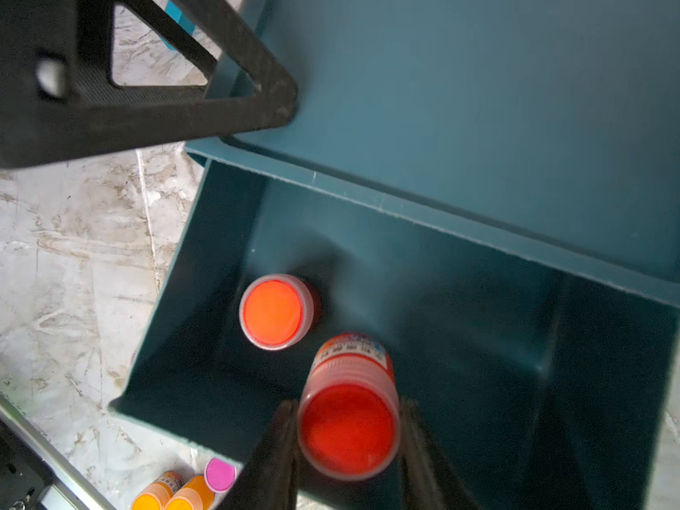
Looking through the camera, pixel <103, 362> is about 342 mm away.
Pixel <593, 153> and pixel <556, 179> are 15 mm apart.
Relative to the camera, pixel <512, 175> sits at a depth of 96 mm.
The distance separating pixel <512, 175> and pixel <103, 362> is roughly 438 mm.
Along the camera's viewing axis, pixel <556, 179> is 94 mm out.
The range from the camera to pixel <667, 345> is 92 mm.
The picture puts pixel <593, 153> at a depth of 94 mm.
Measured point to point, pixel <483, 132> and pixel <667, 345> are 91 mm apart.
